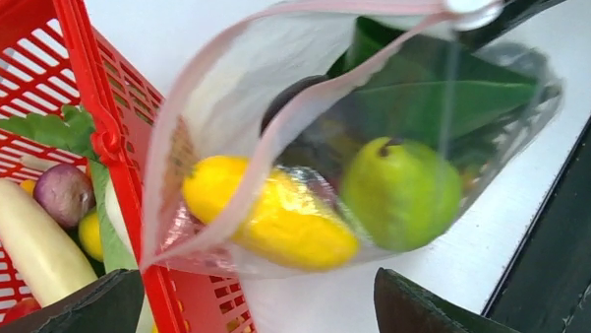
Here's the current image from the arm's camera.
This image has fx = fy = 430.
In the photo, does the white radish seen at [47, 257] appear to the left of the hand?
Yep
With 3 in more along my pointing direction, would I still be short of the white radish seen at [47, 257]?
Yep
